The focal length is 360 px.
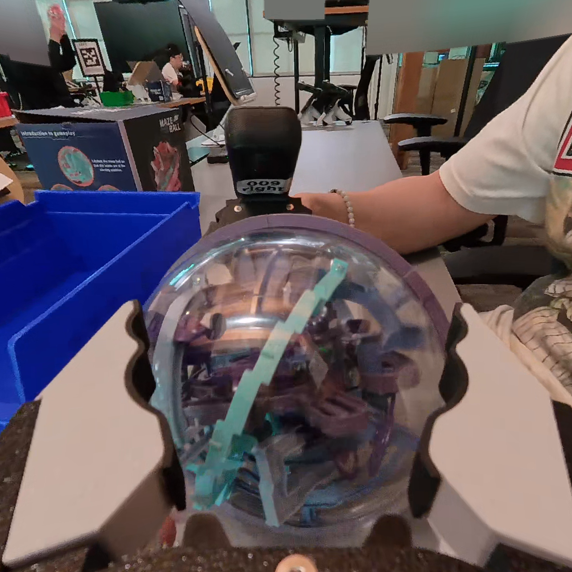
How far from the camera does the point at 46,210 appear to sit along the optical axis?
1.555 ft

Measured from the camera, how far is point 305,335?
13.2cm

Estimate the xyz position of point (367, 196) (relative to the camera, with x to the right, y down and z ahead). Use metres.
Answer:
(0.096, -0.097, 0.426)

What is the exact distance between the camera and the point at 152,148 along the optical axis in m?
0.587

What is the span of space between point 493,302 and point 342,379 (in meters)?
1.468

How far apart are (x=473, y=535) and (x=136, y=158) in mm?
595

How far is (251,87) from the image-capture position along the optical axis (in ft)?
4.877

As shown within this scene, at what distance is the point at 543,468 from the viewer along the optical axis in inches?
2.50

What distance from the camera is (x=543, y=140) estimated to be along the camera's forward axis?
0.351 meters

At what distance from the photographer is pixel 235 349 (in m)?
0.133

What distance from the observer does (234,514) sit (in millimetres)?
145

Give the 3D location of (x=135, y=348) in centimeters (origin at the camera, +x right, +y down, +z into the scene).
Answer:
(-4.2, 1.9, 10.1)

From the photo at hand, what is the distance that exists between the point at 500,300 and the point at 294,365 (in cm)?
151.0

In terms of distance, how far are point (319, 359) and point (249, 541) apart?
0.124 meters

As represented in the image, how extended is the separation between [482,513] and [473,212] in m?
0.444

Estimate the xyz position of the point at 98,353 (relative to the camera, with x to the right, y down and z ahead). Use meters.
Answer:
(-0.052, 0.020, 0.100)

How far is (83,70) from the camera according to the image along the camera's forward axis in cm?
408.7
